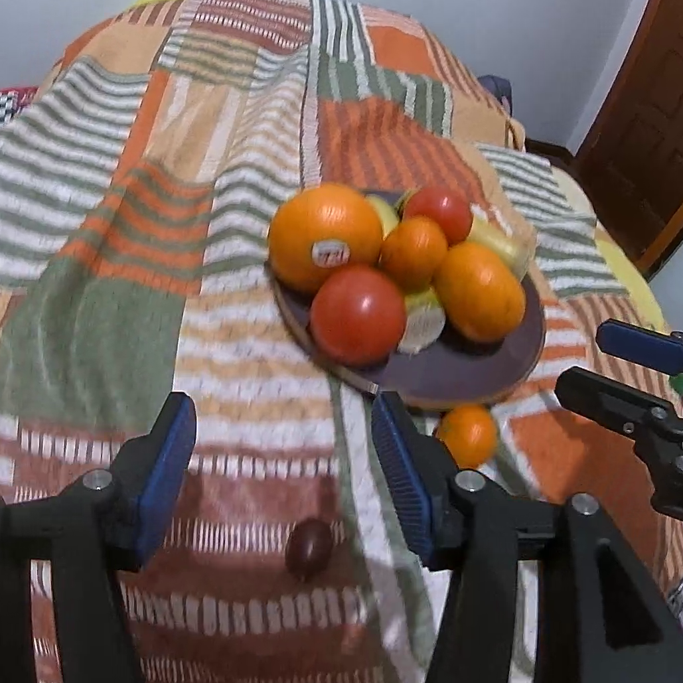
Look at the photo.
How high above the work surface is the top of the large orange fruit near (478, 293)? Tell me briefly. Its top is 50 mm up.
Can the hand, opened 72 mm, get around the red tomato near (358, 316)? Yes.
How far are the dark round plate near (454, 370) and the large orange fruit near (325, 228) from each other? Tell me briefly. Estimated: 114 mm.
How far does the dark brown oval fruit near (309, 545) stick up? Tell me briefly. It stands 18 mm high.
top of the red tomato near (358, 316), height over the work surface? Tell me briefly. It reaches 46 mm.
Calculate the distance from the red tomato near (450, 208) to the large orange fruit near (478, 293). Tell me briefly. Around 59 mm, point to point.
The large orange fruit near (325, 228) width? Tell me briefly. Approximately 45 mm.
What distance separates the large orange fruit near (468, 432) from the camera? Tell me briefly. Estimated at 176 mm.
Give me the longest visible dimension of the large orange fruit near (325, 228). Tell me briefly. around 65 mm
